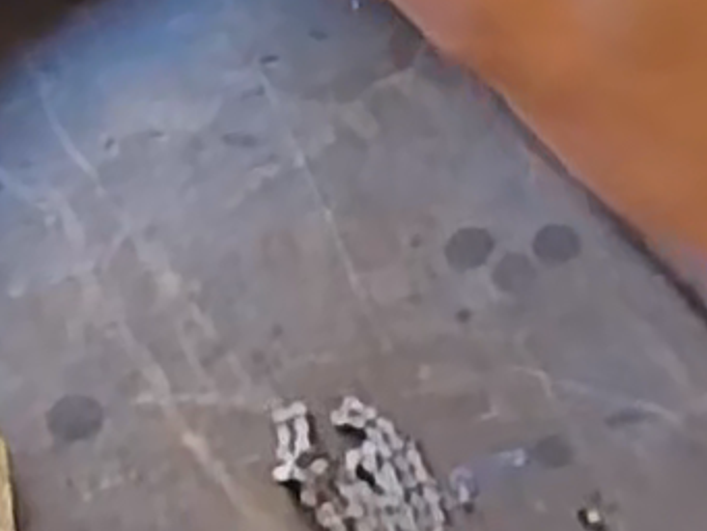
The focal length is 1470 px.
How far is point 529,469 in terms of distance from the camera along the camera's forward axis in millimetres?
913

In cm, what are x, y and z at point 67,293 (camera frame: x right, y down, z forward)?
(-18.5, 1.8, 94.4)

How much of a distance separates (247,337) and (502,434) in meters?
0.17

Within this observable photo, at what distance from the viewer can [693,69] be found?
21.9 centimetres

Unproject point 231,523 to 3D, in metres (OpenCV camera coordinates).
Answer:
(-0.073, 0.154, 0.882)

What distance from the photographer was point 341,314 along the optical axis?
95.5 centimetres

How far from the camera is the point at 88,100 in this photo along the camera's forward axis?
1017mm

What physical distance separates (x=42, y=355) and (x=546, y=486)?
1.061ft

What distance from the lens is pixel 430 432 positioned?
0.92 meters

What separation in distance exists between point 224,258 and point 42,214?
0.408ft

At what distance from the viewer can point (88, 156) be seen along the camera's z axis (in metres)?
0.99

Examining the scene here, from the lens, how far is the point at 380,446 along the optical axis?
35.72 inches

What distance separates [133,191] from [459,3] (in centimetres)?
77.6

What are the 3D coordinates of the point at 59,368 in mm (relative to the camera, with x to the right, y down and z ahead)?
(-185, 64, 920)

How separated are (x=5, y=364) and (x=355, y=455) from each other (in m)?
0.23

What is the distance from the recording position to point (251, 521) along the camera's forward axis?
0.88 metres

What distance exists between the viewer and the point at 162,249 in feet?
3.17

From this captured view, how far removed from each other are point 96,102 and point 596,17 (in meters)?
0.83
